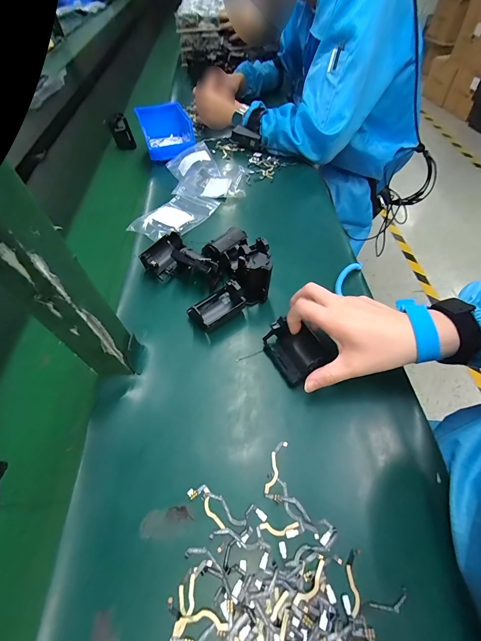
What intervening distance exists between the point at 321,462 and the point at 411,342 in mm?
147

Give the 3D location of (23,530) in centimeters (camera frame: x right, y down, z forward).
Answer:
(-20.8, 20.1, 28.3)

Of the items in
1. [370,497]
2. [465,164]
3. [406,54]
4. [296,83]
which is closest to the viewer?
[370,497]

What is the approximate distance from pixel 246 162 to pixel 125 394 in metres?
0.587

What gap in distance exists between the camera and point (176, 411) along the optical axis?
0.329 meters

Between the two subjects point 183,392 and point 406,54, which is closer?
point 183,392

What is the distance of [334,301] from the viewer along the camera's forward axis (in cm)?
32.2

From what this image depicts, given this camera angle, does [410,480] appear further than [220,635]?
Yes

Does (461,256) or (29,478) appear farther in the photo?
(461,256)

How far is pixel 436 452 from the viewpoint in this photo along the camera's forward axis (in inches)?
11.26

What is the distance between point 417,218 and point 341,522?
5.556 ft

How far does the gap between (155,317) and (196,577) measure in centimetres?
28.4

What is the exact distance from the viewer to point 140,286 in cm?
44.2

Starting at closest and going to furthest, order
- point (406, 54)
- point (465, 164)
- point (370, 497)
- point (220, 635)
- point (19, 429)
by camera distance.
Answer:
point (220, 635), point (370, 497), point (19, 429), point (406, 54), point (465, 164)

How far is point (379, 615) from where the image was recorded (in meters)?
0.231

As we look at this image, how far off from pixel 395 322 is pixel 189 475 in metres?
0.256

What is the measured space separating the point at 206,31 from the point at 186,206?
39.73 inches

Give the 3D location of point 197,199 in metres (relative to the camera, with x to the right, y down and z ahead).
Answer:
(-0.084, -0.238, 0.580)

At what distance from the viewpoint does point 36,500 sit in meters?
0.299

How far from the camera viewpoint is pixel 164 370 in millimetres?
357

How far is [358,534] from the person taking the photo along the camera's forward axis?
26.0 cm

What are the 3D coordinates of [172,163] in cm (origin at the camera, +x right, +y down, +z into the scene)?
(-15.1, -34.8, 65.6)

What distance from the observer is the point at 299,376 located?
1.123ft
